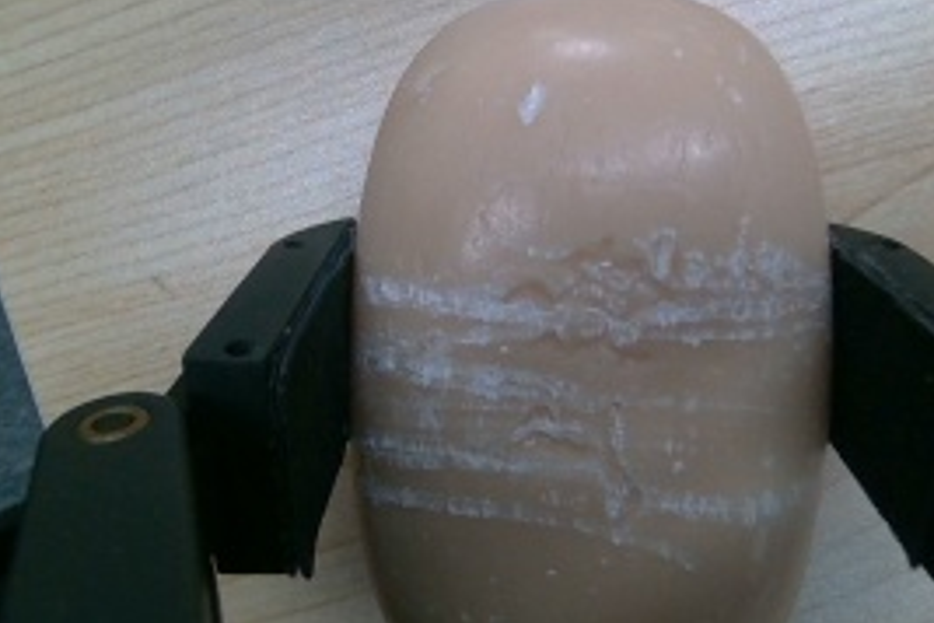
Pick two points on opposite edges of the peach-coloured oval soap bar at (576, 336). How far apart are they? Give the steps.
Physical span ≈ 4.8 cm
Edge pixels: (358, 336), (827, 336)
Span in the image = 827 − 358 = 469 px
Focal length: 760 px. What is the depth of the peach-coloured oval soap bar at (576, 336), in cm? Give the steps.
Distance = focal length × physical span / span in the image = 760 × 4.8 / 469 = 7.8 cm
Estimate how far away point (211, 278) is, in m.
0.113
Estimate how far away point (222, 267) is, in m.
0.113
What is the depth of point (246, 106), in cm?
11.2
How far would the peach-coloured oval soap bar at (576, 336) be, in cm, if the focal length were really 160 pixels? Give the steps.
Distance = focal length × physical span / span in the image = 160 × 4.8 / 469 = 1.6 cm
